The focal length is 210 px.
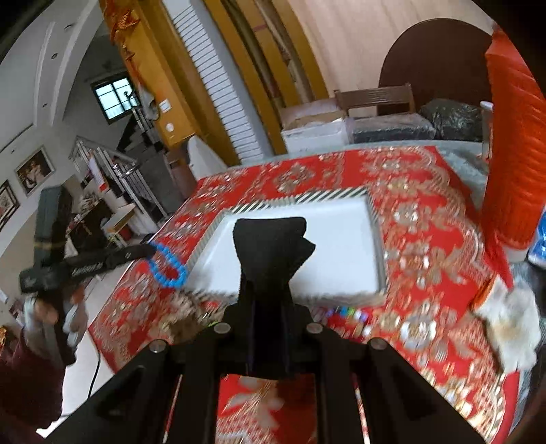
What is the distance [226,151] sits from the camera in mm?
1344

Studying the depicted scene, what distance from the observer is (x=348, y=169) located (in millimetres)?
492

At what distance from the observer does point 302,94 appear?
3.362ft

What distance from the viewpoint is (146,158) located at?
3112 millimetres

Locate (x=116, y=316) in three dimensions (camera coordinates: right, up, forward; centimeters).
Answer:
(-35.7, -20.1, 38.6)

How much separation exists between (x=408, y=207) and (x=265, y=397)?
37.6 centimetres

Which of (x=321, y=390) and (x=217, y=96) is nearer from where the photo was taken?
(x=321, y=390)

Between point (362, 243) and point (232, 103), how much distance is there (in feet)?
3.92

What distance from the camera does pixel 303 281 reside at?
0.29 metres

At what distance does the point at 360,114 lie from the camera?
3.184ft

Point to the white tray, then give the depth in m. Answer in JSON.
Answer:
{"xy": [341, 239], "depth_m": 0.325}

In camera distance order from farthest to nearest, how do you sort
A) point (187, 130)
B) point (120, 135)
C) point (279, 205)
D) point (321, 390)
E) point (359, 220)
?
point (120, 135) > point (187, 130) > point (279, 205) > point (359, 220) > point (321, 390)

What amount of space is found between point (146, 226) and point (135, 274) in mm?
2476

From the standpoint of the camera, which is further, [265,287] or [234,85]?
[234,85]

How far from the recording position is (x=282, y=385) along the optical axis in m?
0.19

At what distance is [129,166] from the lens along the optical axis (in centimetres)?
194.5

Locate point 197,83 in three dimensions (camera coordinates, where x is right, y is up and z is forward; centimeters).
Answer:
(-42.5, 96.7, 103.8)

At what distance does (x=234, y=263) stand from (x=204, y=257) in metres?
0.08
